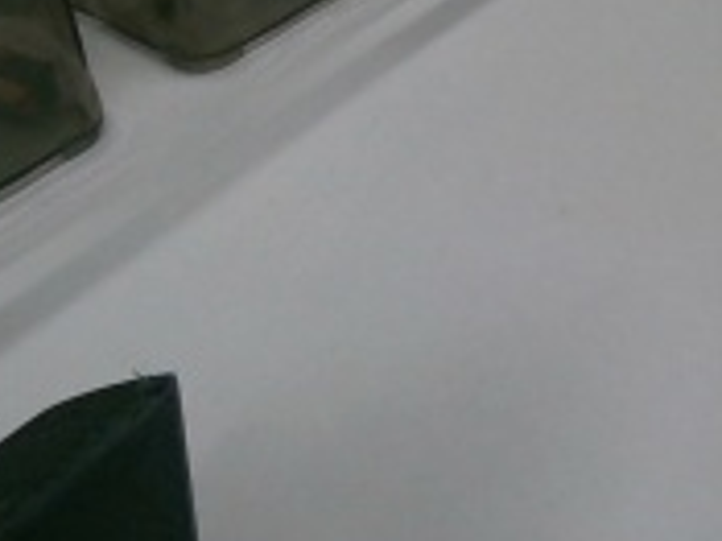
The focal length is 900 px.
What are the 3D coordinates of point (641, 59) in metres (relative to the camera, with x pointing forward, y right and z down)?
(0.231, 0.074, -0.056)

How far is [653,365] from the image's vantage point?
163 mm

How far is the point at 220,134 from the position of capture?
215 millimetres

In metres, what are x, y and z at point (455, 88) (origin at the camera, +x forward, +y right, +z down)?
(0.224, 0.024, -0.044)

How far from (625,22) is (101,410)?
0.20m

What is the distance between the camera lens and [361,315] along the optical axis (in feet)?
0.58

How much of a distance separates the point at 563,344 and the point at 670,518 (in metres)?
0.04

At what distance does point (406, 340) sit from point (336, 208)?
39 mm

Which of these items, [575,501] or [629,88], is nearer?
[575,501]

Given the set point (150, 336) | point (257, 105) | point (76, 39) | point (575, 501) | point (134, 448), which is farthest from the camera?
point (257, 105)

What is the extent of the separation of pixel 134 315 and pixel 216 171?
42mm

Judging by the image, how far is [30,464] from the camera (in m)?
0.07

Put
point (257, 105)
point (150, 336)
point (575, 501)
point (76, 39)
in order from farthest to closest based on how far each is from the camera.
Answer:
point (257, 105) > point (76, 39) > point (150, 336) > point (575, 501)

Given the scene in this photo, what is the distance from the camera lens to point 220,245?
0.627 feet

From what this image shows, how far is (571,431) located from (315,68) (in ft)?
0.39

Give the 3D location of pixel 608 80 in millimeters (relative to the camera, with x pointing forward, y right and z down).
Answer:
(225, 63, -49)

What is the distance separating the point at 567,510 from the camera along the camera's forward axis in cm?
14.4

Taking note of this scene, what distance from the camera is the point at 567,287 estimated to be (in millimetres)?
178

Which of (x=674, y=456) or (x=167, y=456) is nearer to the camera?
(x=167, y=456)

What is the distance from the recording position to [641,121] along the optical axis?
21.3cm

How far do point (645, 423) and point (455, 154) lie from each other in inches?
3.17

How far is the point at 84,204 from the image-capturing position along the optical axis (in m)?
0.20

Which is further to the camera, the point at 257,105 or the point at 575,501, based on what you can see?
the point at 257,105
